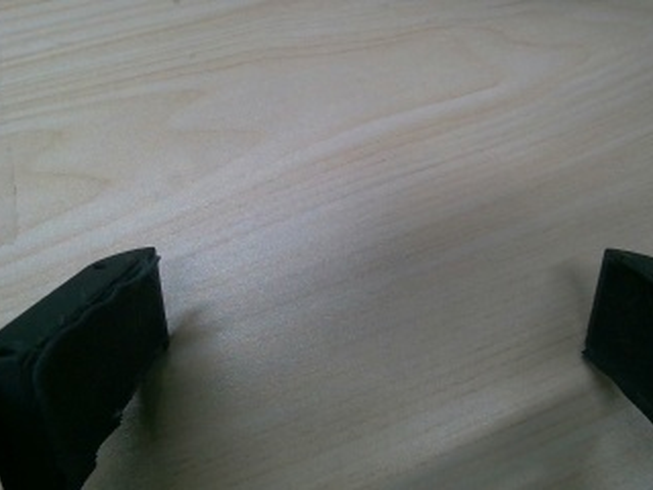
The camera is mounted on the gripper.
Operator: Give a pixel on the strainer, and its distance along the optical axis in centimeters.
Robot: no strainer in this image
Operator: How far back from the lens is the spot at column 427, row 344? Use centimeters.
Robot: 10.1
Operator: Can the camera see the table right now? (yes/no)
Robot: yes
